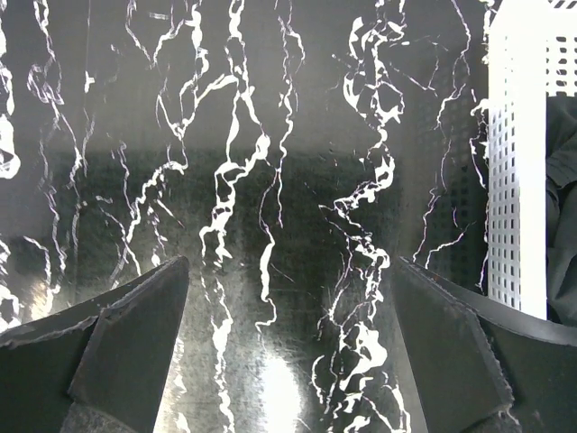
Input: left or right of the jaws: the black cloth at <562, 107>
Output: right
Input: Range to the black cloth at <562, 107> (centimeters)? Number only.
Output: 29.6
